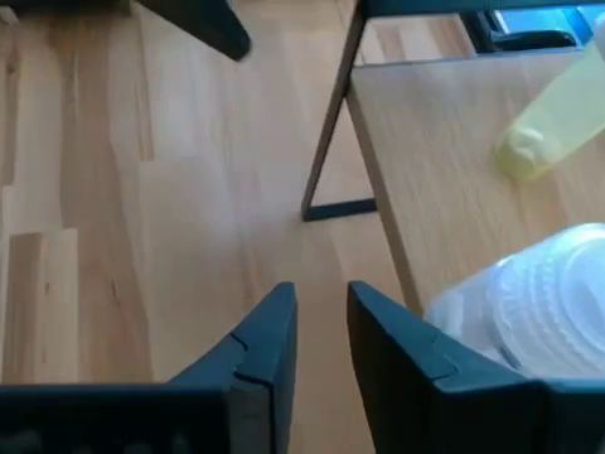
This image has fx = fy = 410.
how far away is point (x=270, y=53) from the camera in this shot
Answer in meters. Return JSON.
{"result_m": 0.361}
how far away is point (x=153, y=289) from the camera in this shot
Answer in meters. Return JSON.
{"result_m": 0.270}
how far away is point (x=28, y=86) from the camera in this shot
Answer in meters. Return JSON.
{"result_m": 0.316}
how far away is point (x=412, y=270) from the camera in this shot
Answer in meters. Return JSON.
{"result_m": 0.142}
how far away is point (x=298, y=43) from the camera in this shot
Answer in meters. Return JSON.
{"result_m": 0.369}
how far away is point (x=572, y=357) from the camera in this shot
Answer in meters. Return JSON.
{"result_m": 0.083}
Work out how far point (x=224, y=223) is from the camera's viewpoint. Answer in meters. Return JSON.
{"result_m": 0.294}
